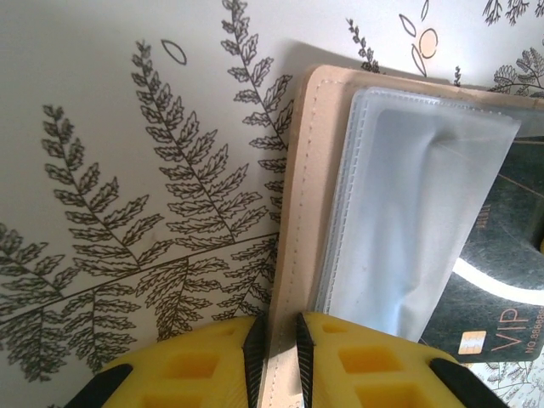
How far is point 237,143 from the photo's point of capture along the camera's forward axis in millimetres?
71

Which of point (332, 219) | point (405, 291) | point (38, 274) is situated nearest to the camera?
point (38, 274)

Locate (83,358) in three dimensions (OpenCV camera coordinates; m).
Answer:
(-0.041, 0.033, 0.070)

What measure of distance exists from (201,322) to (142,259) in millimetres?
24

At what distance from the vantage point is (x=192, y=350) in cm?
6.9

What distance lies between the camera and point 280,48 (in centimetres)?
6.9

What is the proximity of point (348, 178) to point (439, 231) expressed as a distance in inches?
1.80

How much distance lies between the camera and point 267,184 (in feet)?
0.26

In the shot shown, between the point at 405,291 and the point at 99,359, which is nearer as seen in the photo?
the point at 99,359

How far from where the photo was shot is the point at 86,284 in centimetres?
6.5

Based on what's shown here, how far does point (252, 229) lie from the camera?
0.08 m

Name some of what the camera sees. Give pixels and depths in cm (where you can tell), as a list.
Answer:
- clear pocket (399,205)
- dark VIP card (501,272): 12.4 cm
- card holder (293,213): 8.0 cm

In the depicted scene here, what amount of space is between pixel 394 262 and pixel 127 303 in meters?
0.08

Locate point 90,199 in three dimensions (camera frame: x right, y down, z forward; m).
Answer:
(-0.034, -0.001, 0.060)

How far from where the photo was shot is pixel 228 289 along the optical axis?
0.271 ft

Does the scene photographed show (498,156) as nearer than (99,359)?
No

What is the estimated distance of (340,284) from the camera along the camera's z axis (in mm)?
95
